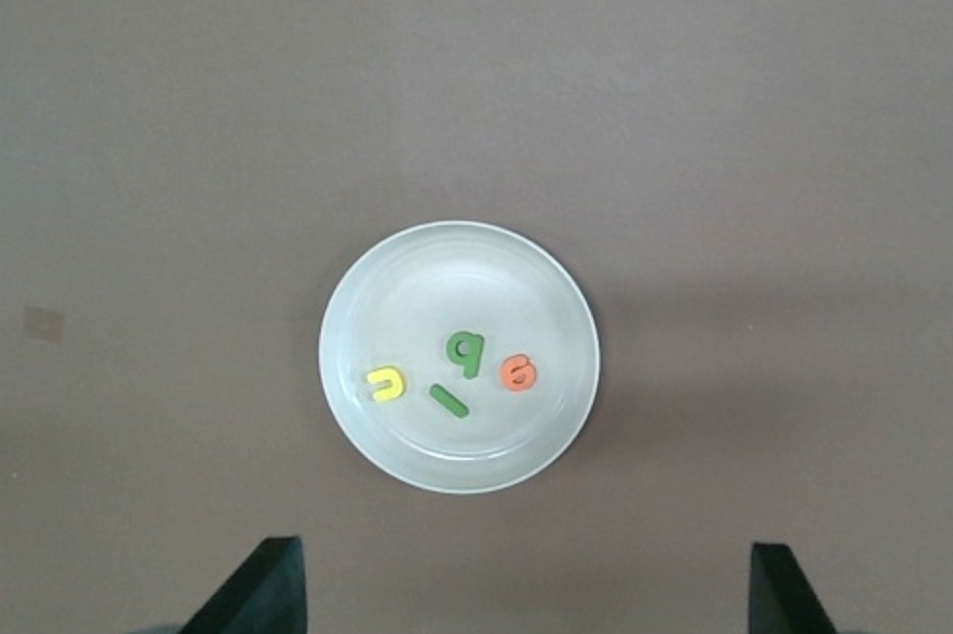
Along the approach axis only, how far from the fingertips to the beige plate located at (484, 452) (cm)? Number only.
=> 38.8
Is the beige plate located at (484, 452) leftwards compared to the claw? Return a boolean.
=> True
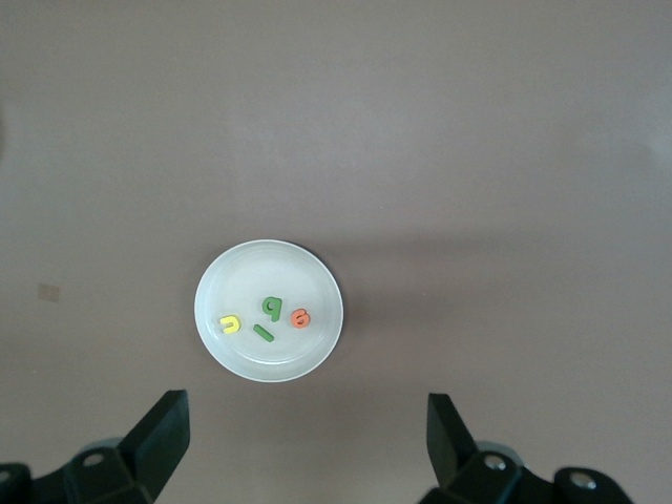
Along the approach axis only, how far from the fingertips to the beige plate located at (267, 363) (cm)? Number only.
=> 39.4
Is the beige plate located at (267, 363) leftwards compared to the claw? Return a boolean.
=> True
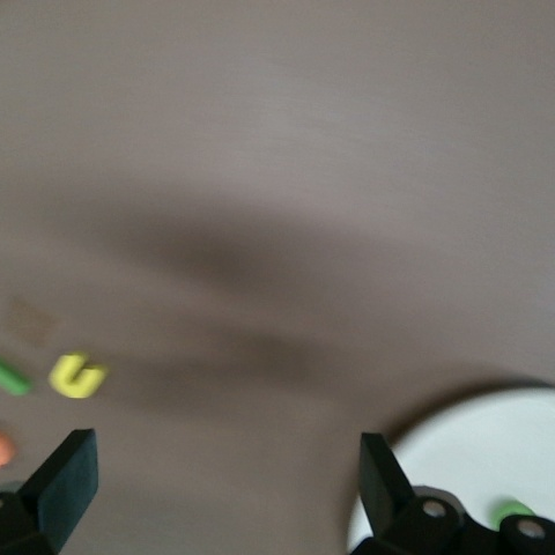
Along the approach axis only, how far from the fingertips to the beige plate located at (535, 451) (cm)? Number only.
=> 9.8
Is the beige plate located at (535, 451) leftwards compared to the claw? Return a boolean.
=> False
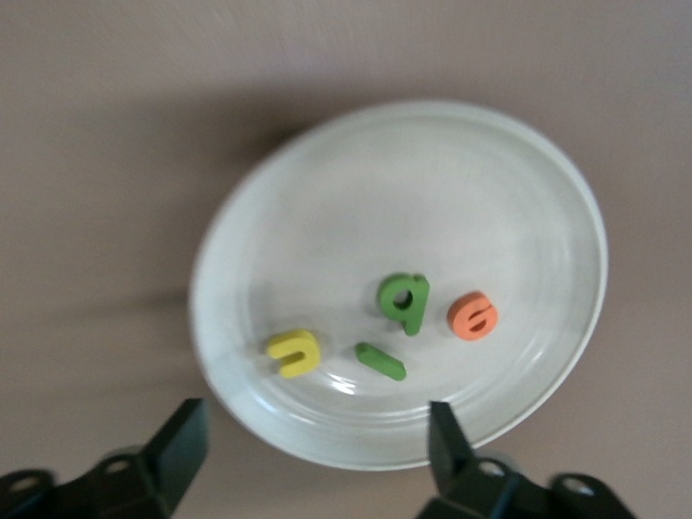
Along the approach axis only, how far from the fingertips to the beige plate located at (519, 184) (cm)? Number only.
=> 4.3
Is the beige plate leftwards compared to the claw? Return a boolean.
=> False
